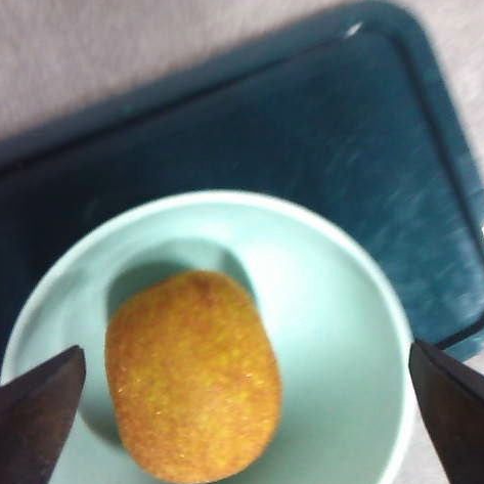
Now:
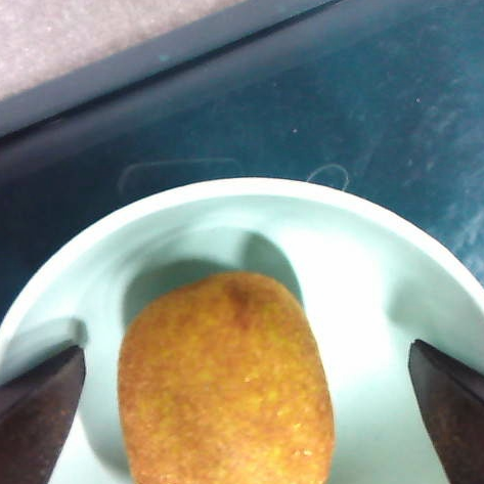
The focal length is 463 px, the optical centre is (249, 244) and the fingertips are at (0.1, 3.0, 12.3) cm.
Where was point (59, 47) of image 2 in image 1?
[40, 101]
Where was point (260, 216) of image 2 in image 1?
[215, 225]
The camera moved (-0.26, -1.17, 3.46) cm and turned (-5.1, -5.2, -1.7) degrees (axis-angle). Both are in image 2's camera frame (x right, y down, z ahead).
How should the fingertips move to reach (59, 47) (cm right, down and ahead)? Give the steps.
In image 1: (40, 101)
Lens distortion: small
Corrected for the turn = (40, 101) rotated by (5.1, 5.2, 1.7) degrees = (88, 55)
Disparity in x = 88 - 59 = 29 px
Pixels from centre = 88 - 249 = -161 px
Depth = (focal length * move right - pixels from centre * move ahead) / disparity = (463 * (-0.26) - (-161) * 3.46) / 29 = (-120.38 - (-557.06)) / 29 = 436.68 / 29 = 15.1 cm
Right of the camera = (x - centre x) * depth / focal length = (59 - 249) * 15.1 / 463 = -6.2 cm
Down from the camera = (y - centre y) * depth / focal length = (47 - 244) * 15.1 / 463 = -6.4 cm
Offset = (right, down, depth) - fingertips = (-6.2, -6.4, 15.1) - (0.1, 3.0, 12.3) = (-6.3, -9.4, 2.8) cm
Between the fingers? no
